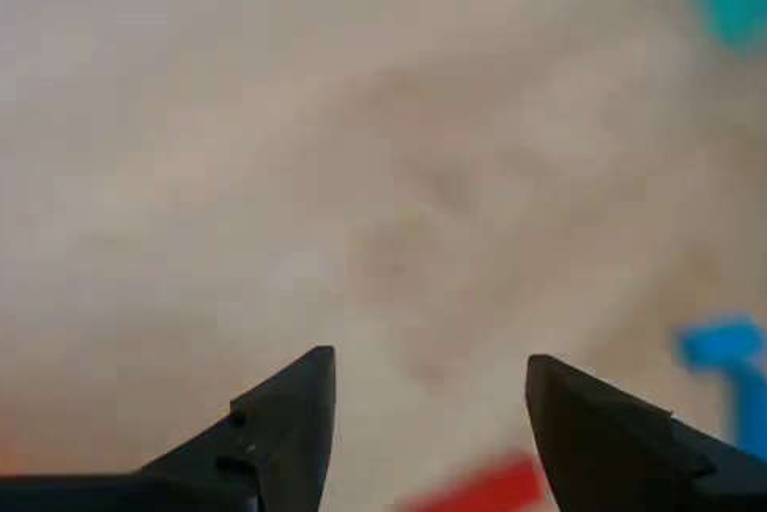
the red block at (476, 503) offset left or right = 2.8 centimetres to the right
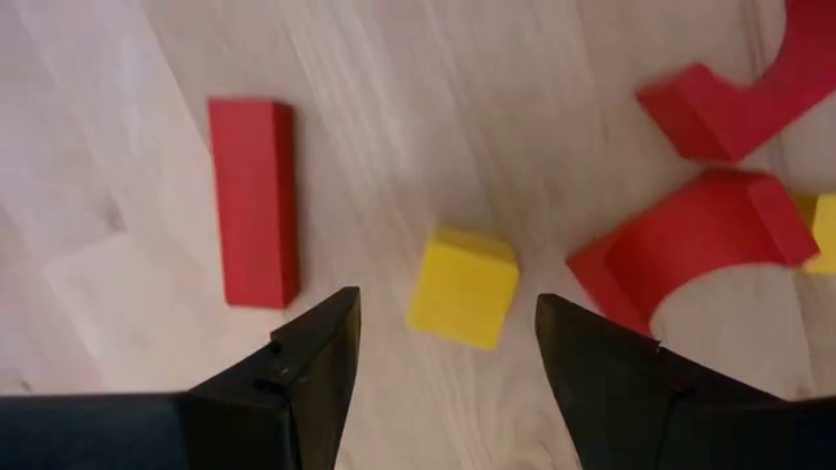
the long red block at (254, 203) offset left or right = 6.9 centimetres to the left
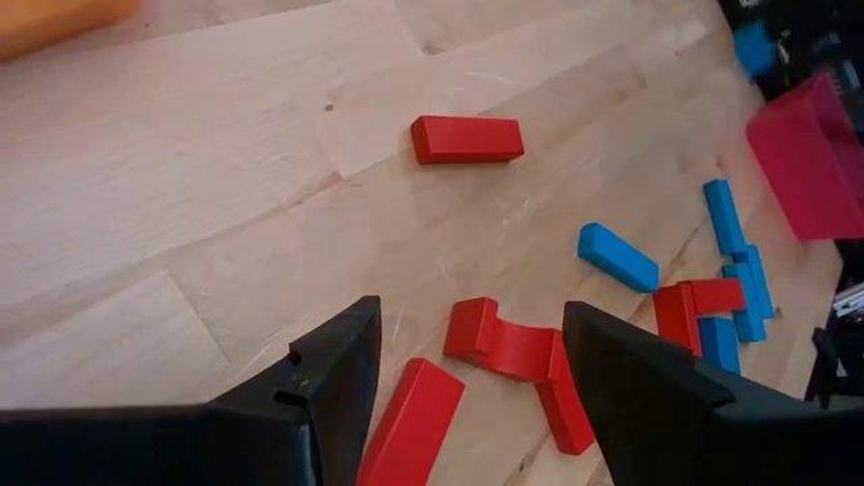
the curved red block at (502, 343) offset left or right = 2.7 centimetres to the right
